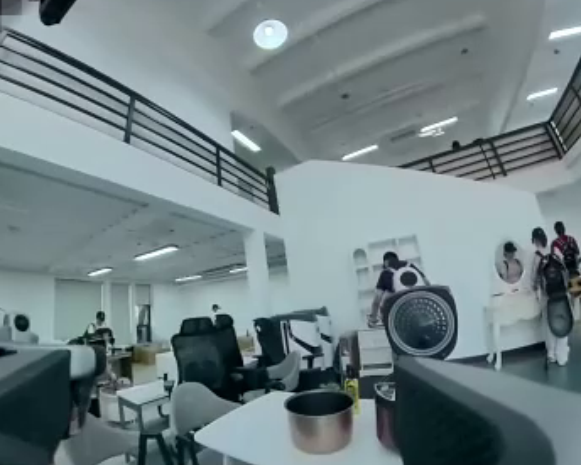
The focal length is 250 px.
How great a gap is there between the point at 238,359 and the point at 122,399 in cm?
133.1

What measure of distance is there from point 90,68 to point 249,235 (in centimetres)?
304.3

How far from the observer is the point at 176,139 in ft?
10.386

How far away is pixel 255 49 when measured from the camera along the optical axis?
4861 mm

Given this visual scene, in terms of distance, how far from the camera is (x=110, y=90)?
2194mm

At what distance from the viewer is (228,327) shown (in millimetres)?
2778

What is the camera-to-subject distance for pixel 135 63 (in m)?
2.645

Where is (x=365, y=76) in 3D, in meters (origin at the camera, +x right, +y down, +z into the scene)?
(2.036, -3.871, 6.025)

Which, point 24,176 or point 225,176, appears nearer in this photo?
point 24,176

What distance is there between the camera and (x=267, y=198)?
5037mm

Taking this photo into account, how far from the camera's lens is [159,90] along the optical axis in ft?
9.846

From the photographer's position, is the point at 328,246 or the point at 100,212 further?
the point at 328,246

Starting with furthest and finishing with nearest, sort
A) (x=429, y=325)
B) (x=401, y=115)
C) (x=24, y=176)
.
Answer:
(x=401, y=115), (x=24, y=176), (x=429, y=325)

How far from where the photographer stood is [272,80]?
5.788 metres

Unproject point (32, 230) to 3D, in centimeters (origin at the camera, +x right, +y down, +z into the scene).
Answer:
(-384.5, -5.0, 262.8)

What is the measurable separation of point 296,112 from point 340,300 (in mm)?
5297

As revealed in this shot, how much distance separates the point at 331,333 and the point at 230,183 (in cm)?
284.4

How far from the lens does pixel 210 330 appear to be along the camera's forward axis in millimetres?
2402

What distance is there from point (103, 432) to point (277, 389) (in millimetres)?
1267

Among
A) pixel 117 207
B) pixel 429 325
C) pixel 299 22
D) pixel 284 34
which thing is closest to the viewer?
pixel 429 325

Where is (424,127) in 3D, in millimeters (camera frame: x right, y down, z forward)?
(4332, -3239, 7698)

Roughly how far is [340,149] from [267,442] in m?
9.082

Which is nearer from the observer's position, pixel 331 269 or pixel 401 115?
pixel 331 269
